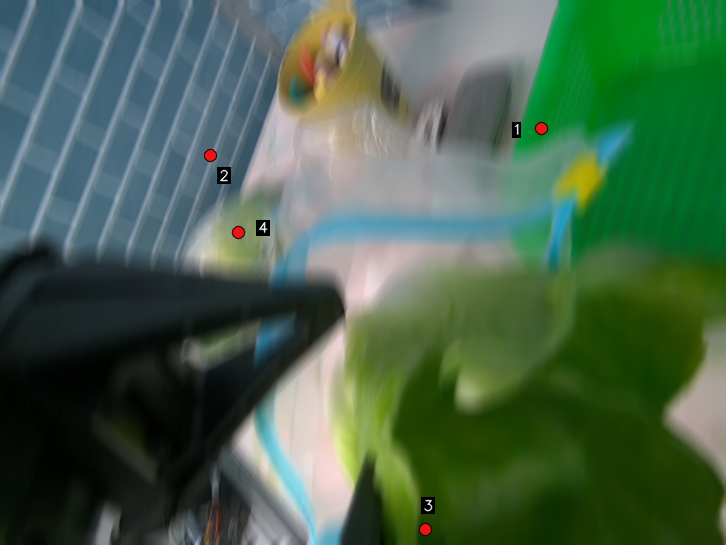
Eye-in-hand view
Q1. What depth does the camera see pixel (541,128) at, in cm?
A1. approximately 26.0 cm

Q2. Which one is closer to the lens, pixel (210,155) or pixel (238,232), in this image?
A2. pixel (238,232)

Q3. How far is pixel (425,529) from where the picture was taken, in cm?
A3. approximately 6.3 cm

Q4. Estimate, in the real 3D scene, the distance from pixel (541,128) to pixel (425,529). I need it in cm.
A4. approximately 28.7 cm

